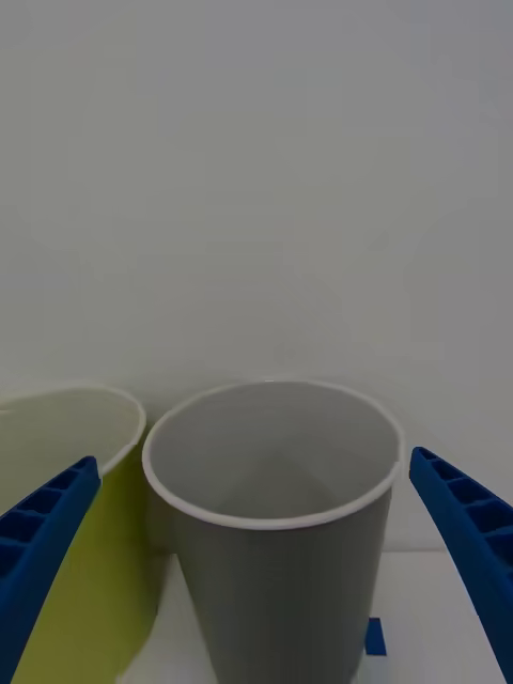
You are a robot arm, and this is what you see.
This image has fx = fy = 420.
Would the spot at pixel <469, 266> be more than 24 inches from the camera in this shot? Nope.
Depth-wise, which is further back, the spot at pixel <281, 339> or the spot at pixel <418, 552>? spot at pixel <418, 552>
Estimate, in the real 3D scene, the distance from the spot at pixel <360, 312> to the spot at pixel <469, 266>. Measure in inches. Digits only. 4.3
Camera-to-spot at pixel <431, 323> range? Measure in inches. Digits only. 16.2
Give the depth of the spot at pixel <213, 466> relative to the camera. Measure in inches. Digits only. 16.6
What depth does the camera see the spot at pixel <73, 179> at? Measure in inches. Digits only. 15.3
distance camera the spot at pixel <360, 312>
Measure in inches. Digits only. 16.3
